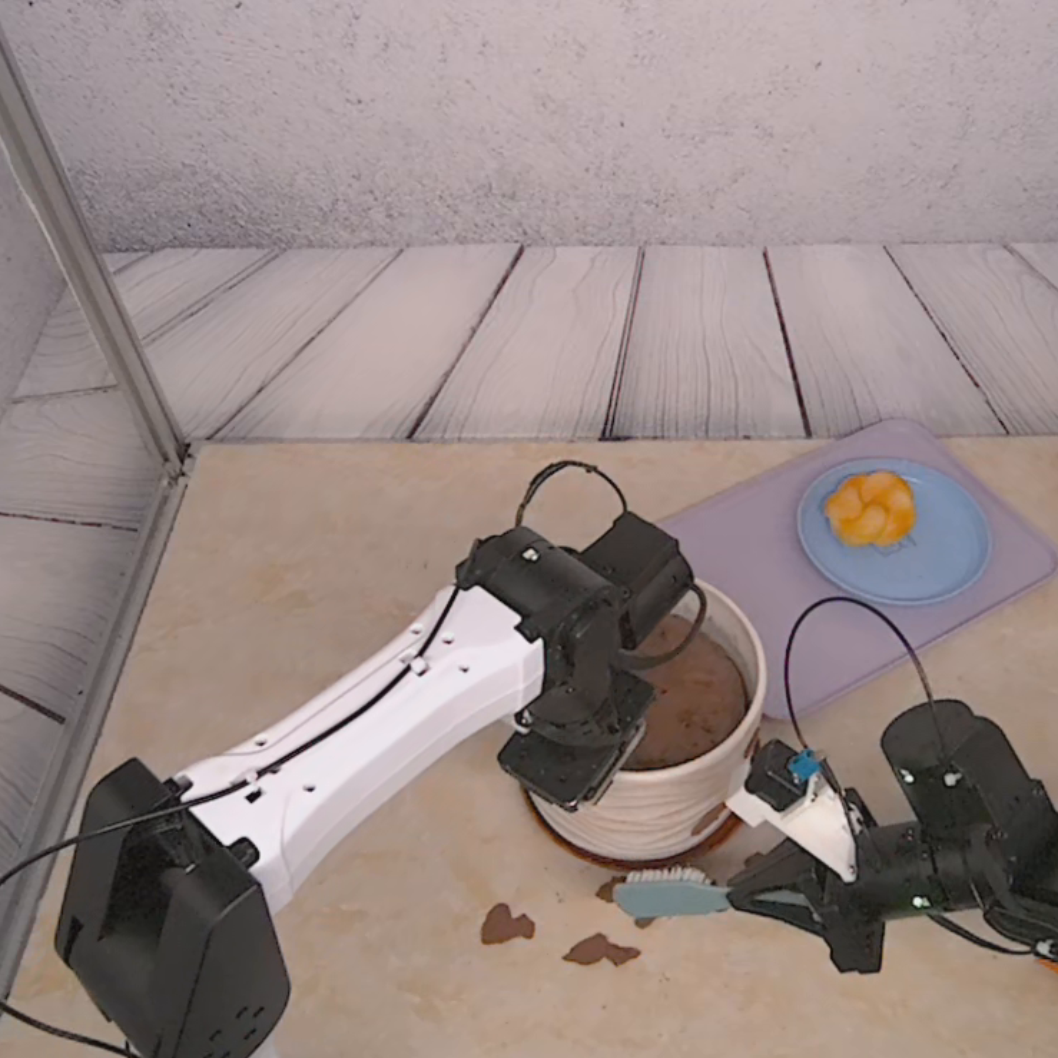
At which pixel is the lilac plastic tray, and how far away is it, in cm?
(1012, 557), 111.9 cm
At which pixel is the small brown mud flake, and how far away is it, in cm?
(594, 947), 87.1 cm
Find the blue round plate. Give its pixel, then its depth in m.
(945, 553), 1.126 m
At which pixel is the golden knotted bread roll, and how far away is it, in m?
(871, 510), 1.123 m
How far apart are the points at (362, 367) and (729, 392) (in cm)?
40.8
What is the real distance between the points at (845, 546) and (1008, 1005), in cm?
45.6
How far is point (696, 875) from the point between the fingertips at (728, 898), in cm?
3.3
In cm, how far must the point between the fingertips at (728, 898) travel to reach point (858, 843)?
11.3
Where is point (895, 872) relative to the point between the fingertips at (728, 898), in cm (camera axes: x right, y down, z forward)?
9.4, -4.4, -8.3
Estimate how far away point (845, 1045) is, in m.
0.824
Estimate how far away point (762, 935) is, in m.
0.879
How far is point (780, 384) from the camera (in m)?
1.210
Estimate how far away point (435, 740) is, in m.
0.525
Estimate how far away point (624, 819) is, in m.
0.843
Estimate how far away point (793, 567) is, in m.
1.110
